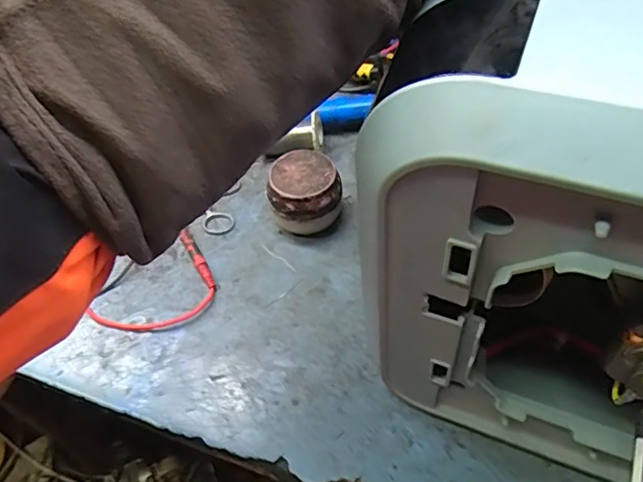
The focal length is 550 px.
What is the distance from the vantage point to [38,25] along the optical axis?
16.1cm

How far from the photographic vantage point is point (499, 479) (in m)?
0.353

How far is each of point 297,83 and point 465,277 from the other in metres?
0.107

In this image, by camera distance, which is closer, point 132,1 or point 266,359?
point 132,1

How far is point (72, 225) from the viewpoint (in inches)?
6.97

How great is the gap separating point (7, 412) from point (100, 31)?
3.490 ft

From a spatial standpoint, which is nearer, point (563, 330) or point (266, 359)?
point (563, 330)

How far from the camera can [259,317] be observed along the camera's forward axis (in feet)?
1.443

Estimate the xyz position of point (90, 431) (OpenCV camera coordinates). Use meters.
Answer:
(-0.468, 0.386, 1.121)

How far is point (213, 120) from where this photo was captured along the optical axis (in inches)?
7.39

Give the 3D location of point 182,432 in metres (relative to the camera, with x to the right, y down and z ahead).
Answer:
(-0.098, 0.135, 0.389)

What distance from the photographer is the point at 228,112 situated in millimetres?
188

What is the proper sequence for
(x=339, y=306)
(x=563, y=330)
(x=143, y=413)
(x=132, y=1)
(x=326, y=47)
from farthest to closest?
(x=339, y=306) → (x=143, y=413) → (x=563, y=330) → (x=326, y=47) → (x=132, y=1)

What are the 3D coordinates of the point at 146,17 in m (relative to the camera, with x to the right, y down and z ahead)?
(-0.054, -0.069, 0.171)

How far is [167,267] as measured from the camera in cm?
47.6

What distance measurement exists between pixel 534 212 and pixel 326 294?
26.8 centimetres

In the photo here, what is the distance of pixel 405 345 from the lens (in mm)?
306

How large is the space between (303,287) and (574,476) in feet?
0.762

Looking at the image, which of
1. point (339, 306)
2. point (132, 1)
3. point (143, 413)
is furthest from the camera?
point (339, 306)

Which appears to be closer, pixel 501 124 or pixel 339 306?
pixel 501 124

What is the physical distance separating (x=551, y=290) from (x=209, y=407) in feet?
0.809

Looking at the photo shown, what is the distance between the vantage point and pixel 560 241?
0.204 m

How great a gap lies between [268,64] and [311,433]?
10.61 inches
